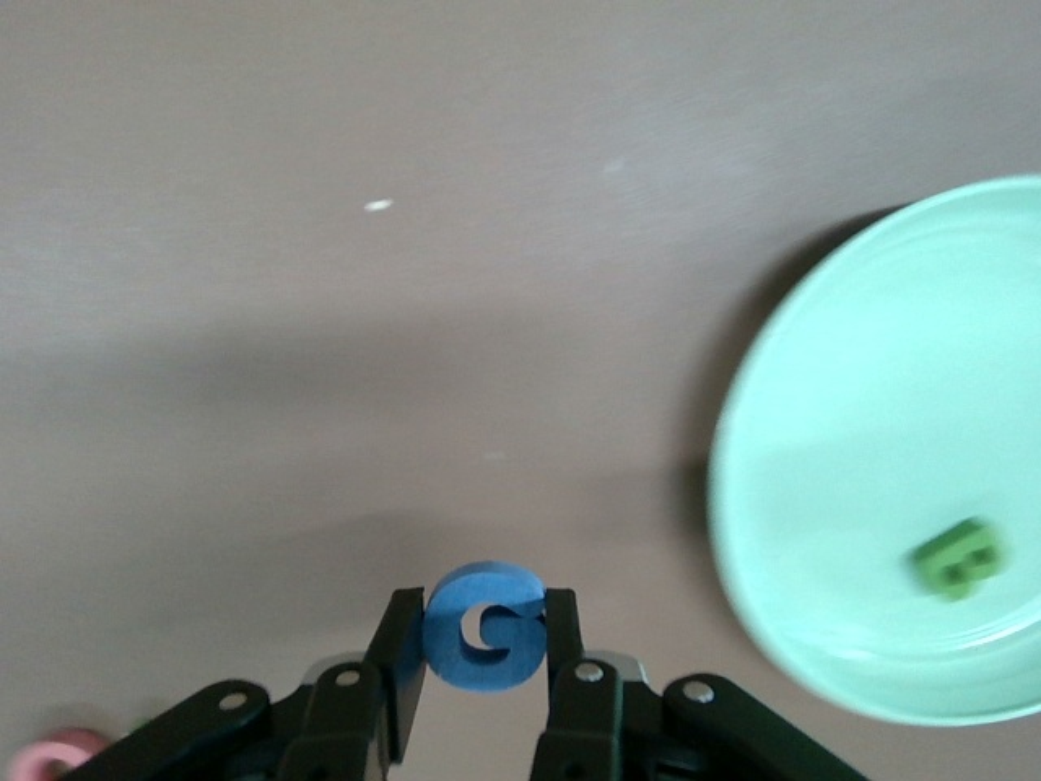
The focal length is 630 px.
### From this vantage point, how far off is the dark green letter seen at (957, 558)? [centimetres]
23.8 centimetres

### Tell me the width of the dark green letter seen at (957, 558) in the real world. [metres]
0.022 metres

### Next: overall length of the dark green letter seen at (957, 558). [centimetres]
3.2 centimetres

